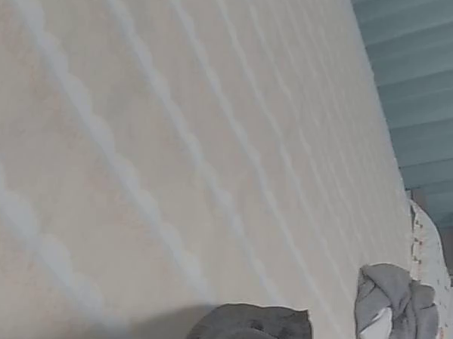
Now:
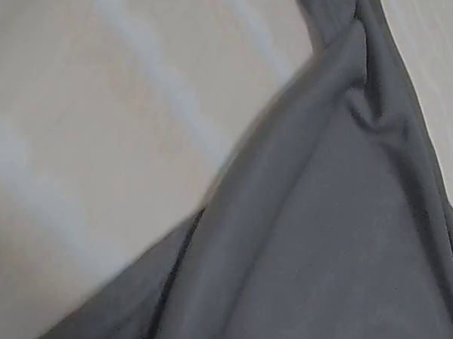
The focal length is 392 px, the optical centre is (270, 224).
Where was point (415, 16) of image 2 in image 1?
[276, 33]
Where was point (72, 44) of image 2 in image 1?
out of view
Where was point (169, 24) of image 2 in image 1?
[52, 3]
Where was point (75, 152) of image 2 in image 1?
out of view
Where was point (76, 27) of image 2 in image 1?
out of view
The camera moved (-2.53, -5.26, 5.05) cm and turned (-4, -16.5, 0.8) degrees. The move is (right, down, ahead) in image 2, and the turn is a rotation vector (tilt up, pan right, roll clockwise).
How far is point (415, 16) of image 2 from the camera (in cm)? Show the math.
Same point in image 1: (276, 33)
Lens distortion: too large to triangulate
Depth ~ 41.0 cm
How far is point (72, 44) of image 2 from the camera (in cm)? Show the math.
Same point in image 1: out of view, so can't triangulate
Depth ~ 13.0 cm
